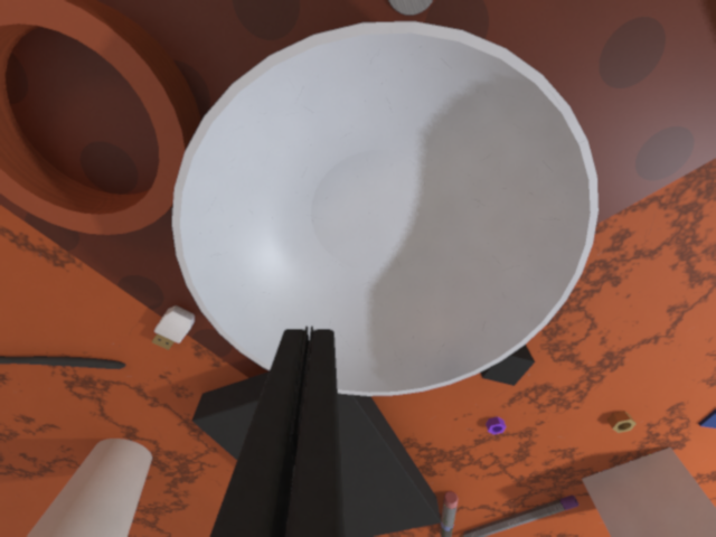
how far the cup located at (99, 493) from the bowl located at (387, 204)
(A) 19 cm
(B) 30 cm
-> (B) 30 cm
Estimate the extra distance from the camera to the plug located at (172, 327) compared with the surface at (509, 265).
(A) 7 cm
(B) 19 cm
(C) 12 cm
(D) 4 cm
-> (D) 4 cm
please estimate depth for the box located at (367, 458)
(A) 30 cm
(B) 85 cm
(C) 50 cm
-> (A) 30 cm
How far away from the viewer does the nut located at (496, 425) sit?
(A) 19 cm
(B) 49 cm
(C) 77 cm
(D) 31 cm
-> (D) 31 cm
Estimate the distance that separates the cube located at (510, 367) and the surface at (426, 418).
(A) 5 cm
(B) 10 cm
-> (B) 10 cm
